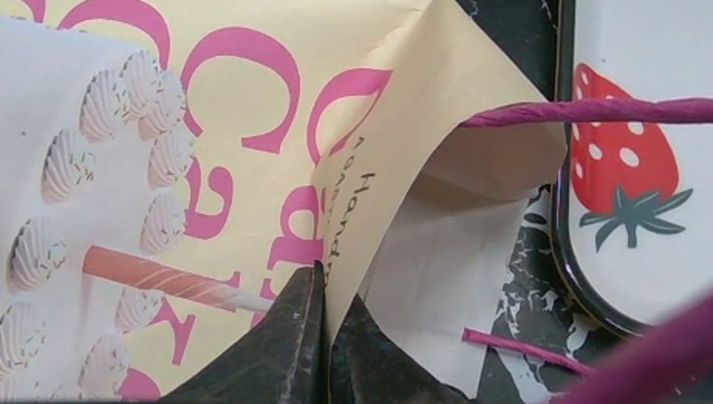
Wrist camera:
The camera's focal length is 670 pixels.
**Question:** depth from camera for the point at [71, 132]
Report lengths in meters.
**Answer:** 0.136 meters

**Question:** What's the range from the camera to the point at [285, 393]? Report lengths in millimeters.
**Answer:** 85 millimeters

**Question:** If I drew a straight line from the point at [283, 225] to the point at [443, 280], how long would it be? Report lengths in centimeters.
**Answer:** 12.5 centimeters

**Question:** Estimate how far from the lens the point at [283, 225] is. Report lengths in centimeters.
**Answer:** 16.5 centimeters

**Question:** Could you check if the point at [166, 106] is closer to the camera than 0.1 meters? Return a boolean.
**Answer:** false

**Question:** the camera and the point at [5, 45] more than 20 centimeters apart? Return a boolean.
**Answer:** false

